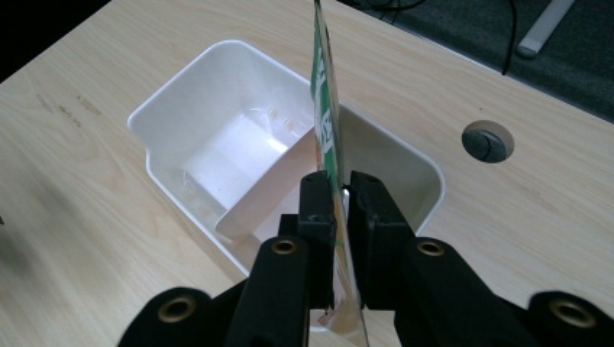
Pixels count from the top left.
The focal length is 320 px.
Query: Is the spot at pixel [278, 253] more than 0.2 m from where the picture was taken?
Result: no
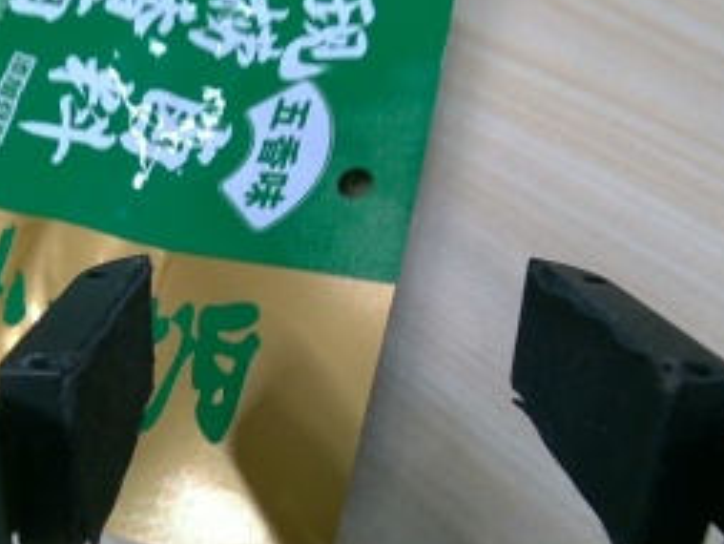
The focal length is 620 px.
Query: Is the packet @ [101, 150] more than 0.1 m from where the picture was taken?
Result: yes
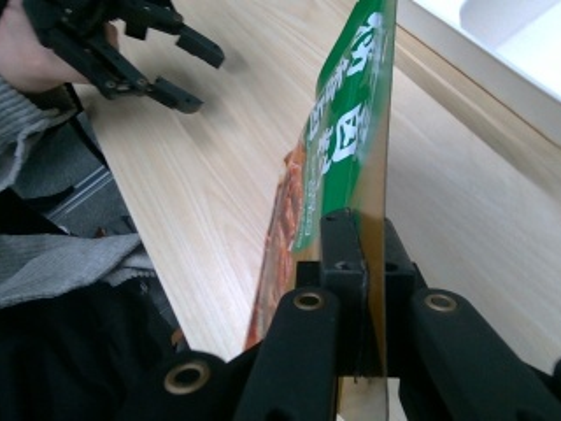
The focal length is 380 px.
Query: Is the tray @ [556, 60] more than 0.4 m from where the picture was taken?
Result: no
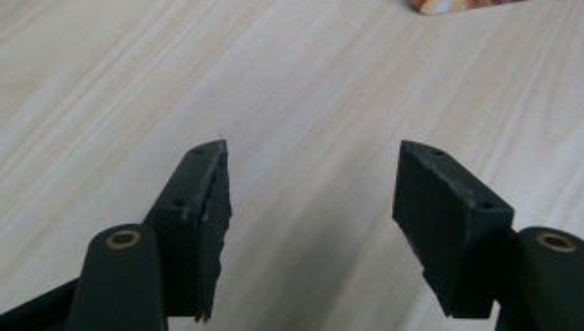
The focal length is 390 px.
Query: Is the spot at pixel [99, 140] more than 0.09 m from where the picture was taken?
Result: yes
